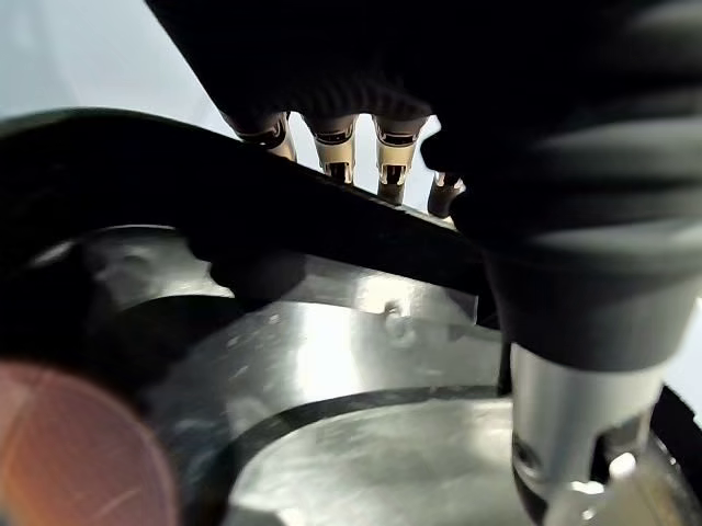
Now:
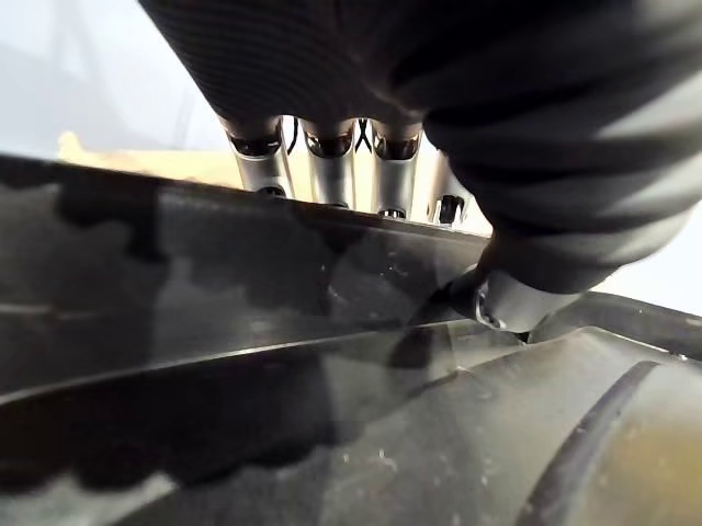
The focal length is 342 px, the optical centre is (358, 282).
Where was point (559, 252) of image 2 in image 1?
on the gripper
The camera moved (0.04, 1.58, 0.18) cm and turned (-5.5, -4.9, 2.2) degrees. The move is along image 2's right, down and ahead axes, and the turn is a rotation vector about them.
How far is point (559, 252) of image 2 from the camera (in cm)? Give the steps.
In image 1: it moves with the camera, so can't triangulate
Depth by eye ≈ 8.0 cm
